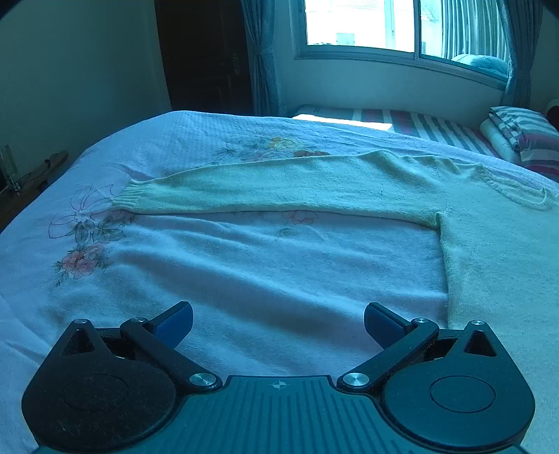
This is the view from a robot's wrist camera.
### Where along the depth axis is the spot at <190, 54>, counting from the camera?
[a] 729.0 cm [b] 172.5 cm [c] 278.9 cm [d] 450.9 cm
[b]

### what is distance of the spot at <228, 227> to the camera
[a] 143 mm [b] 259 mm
[b]

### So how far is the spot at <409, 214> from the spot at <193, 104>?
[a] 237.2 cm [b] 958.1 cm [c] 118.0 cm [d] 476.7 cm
[a]

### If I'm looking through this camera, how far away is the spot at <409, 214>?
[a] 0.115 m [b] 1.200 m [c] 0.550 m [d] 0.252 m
[d]

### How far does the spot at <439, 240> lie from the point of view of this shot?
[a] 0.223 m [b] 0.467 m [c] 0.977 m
[a]

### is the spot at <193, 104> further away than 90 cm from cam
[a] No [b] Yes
[b]

